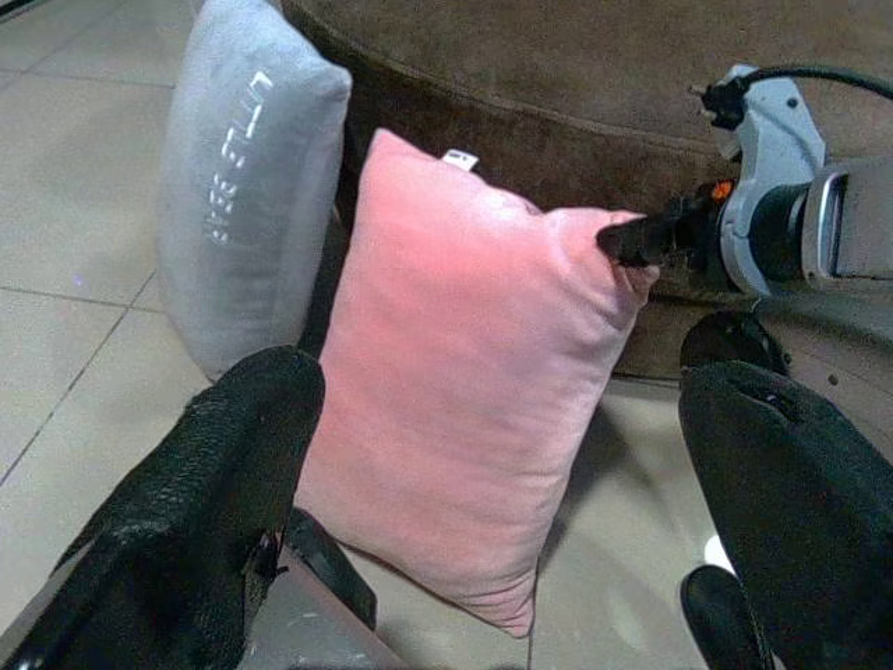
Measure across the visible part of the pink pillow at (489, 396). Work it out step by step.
Actual size ≈ 23.7 cm
Edges: (327, 341), (586, 429)
Apparent size = sqrt((586 - 327)^2 + (429 - 341)^2) = 274 px
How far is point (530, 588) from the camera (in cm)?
54.4
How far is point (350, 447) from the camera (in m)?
0.50
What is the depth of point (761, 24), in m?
0.40
